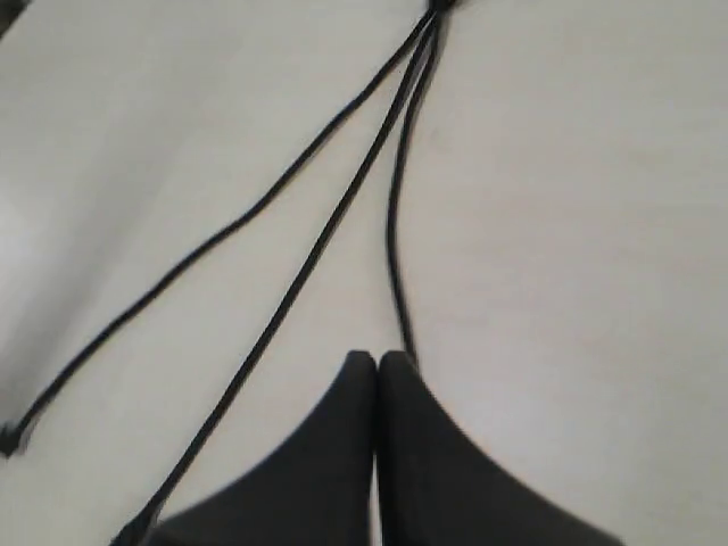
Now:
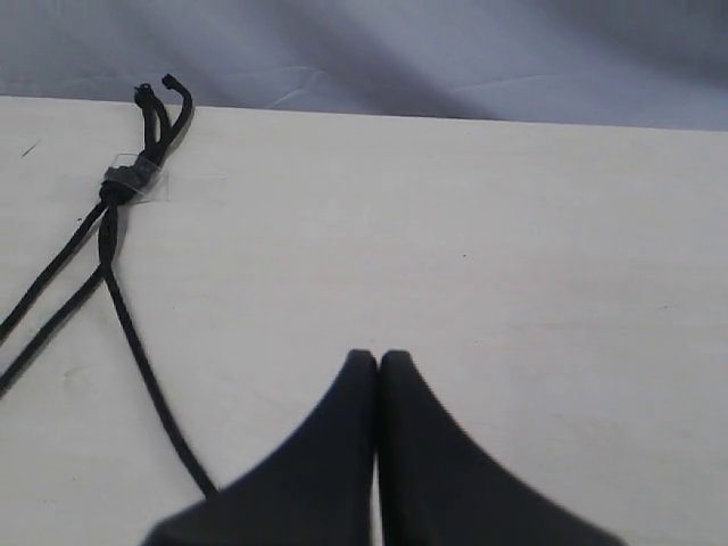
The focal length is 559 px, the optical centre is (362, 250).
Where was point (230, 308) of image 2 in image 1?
[568, 81]
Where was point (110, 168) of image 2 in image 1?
out of view
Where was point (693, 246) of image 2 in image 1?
out of view
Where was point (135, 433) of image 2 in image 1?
[498, 177]
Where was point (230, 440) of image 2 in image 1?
[582, 180]
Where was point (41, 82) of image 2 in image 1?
out of view
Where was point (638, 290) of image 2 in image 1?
out of view
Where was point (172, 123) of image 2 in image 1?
out of view
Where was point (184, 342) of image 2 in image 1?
[529, 110]
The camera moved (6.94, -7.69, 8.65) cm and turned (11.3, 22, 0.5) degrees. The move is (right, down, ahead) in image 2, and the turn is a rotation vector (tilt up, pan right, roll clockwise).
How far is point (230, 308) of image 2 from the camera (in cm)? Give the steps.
Same point in image 1: (568, 81)
Lens distortion: small
Without the rotation = (568, 81) rotated by (-11.3, -22, -0.5) degrees = (340, 203)
Parallax in x = 340 - 230 = 110 px
Pixels from centre = 340 - 362 = -22 px
Depth = (focal length * move right - pixels from centre * move ahead) / parallax = (559 * 6.94 - (-22) * 8.65) / 110 = (3879.46 - (-190.3)) / 110 = 4069.76 / 110 = 37.0 cm
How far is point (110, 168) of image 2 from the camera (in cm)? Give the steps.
Same point in image 1: out of view, so can't triangulate
Depth by eye: about 43.9 cm
